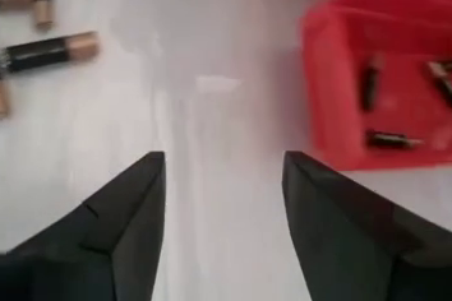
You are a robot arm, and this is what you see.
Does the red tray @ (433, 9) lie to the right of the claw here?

yes

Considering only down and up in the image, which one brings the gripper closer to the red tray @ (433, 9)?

up

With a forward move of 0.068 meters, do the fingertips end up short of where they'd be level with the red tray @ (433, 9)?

yes

